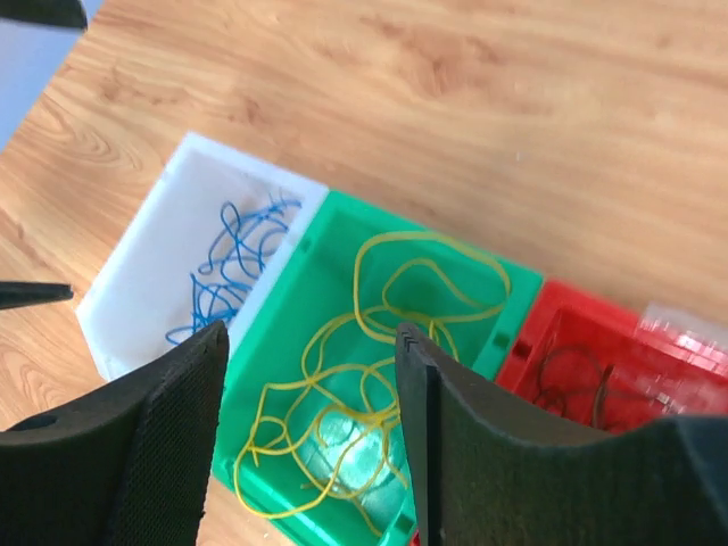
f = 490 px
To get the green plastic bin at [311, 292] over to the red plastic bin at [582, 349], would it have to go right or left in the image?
right
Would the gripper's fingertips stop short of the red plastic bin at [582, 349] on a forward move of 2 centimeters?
yep
